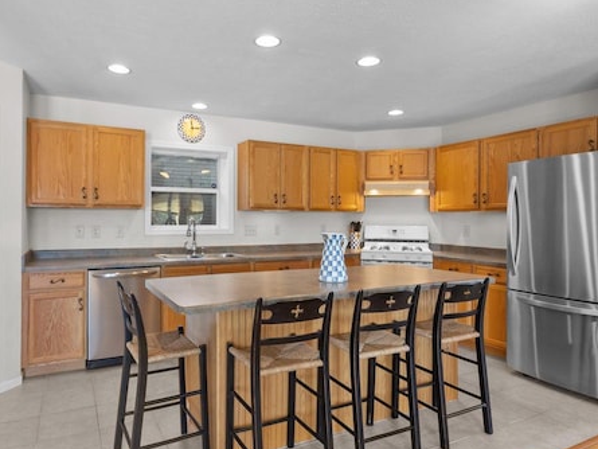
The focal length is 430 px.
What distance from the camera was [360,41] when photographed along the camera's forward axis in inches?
115

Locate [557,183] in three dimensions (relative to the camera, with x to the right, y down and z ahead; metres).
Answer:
(1.93, -0.30, 3.46)

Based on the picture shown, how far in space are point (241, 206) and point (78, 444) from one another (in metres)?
3.03

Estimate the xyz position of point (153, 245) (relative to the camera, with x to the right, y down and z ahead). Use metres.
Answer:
(-1.58, 0.22, 4.48)

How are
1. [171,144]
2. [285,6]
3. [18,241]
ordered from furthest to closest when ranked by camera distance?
[171,144] → [18,241] → [285,6]

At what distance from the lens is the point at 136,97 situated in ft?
13.3

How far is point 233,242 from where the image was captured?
16.4ft

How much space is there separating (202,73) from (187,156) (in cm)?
151

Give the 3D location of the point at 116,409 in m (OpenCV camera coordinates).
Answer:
(-1.26, 1.27, 2.78)

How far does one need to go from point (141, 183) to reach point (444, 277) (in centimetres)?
290

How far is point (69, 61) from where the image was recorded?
3.11m

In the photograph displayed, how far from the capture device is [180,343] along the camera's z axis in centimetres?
220

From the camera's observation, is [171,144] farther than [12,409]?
Yes

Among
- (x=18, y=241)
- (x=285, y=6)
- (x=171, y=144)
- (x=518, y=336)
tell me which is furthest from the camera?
(x=171, y=144)

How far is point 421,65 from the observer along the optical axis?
134 inches

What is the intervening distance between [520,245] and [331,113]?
7.55 feet

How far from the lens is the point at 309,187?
16.9 feet

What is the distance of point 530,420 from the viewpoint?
9.55ft

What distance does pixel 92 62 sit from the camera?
3.15 metres

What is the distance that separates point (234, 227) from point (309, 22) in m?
2.81

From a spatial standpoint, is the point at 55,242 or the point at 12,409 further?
the point at 55,242

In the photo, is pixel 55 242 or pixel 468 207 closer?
pixel 55 242

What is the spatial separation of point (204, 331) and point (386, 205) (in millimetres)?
3924
